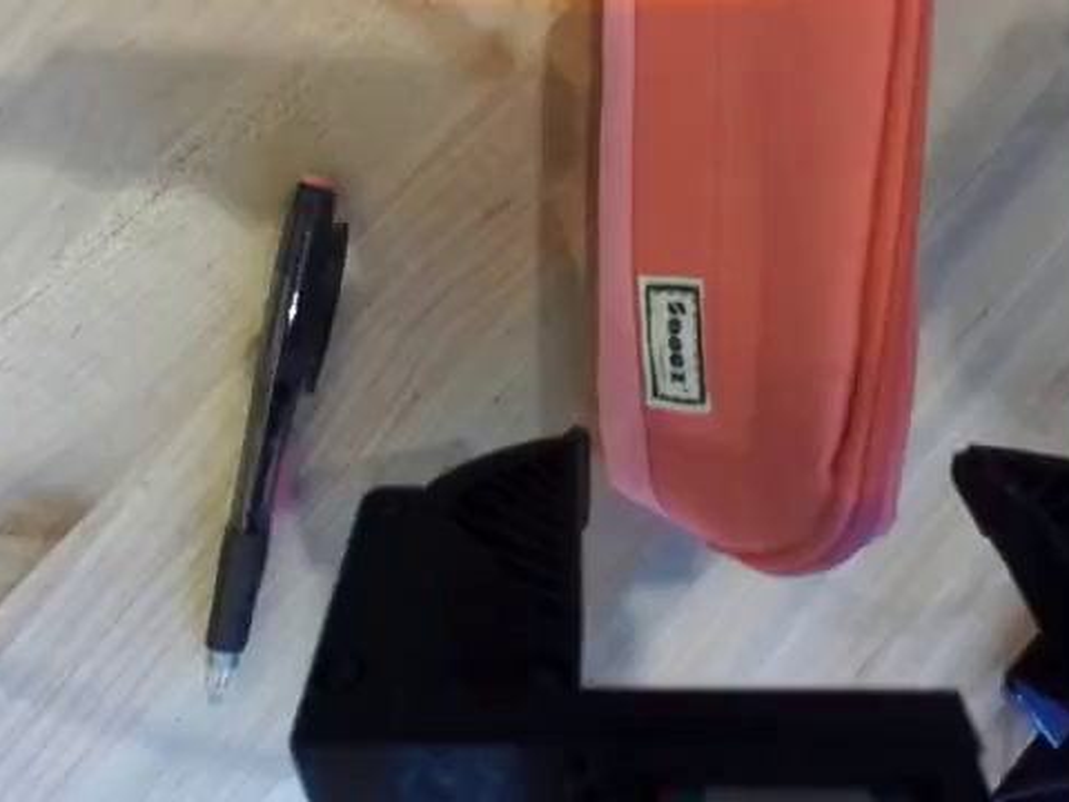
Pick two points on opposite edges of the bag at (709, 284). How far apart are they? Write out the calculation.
Physical size ~ 8.3 cm
Opposite edges: (598, 283), (916, 288)
Apparent size = sqrt((916 - 598)**2 + (288 - 283)**2) = 318 px
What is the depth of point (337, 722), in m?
0.10
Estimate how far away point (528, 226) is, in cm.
24.1
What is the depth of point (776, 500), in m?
0.19
